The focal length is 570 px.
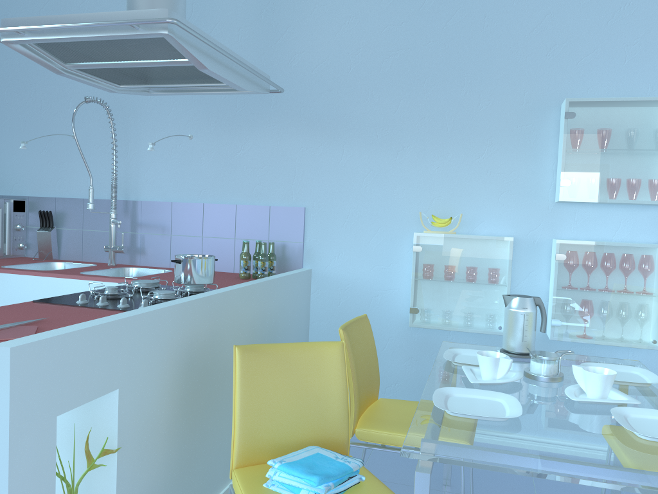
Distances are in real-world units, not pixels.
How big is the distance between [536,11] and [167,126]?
1995 millimetres

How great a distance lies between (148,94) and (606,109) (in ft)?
6.54

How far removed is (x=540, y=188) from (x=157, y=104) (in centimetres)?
209

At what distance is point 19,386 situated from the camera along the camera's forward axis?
1135 mm

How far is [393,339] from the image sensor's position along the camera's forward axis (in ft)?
9.52

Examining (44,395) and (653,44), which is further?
(653,44)

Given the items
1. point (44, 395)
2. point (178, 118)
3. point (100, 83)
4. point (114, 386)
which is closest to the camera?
point (44, 395)

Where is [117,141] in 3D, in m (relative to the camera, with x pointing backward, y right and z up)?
(-3.29, -1.22, 0.61)

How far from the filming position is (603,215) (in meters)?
2.62

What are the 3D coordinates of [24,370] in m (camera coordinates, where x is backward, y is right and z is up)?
(-1.14, -0.61, -0.25)

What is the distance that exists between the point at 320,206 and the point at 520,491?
160 centimetres

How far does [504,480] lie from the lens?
94.9 inches

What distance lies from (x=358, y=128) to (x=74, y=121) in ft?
5.63

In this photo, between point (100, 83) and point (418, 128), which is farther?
point (418, 128)

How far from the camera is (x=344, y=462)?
4.90 feet

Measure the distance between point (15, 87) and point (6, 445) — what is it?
9.82 feet

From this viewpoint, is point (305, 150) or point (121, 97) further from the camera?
point (121, 97)

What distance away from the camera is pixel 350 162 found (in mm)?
2925

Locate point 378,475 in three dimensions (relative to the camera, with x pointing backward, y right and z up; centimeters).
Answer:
(-241, 21, -96)

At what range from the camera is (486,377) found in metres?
1.76

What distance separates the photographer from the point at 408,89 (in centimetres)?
283

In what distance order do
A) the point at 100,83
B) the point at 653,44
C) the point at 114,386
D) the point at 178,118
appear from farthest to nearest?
the point at 178,118, the point at 653,44, the point at 100,83, the point at 114,386

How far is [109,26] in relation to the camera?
1.62 m
